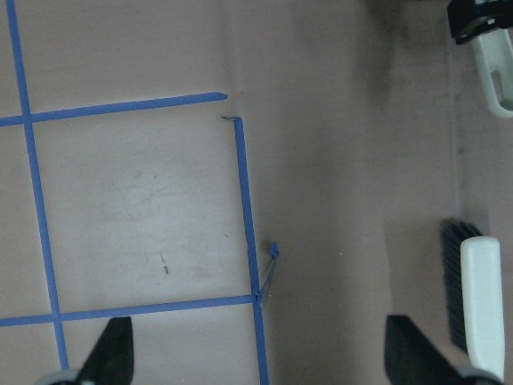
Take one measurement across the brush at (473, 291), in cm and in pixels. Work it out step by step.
Real size ≈ 15.3 cm
Edges: (469, 223), (478, 368)
Apparent size = √((478 - 469)² + (368 - 223)²) = 145 px
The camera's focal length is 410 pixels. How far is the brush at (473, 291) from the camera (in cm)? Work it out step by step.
Depth = focal length · real size / apparent size = 410 · 15.3 / 145 = 43.3 cm
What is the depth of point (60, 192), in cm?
48.2
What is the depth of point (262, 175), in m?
0.473
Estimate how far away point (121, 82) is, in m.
0.469
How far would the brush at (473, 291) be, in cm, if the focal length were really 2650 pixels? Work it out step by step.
Depth = focal length · real size / apparent size = 2650 · 15.3 / 145 = 279.6 cm
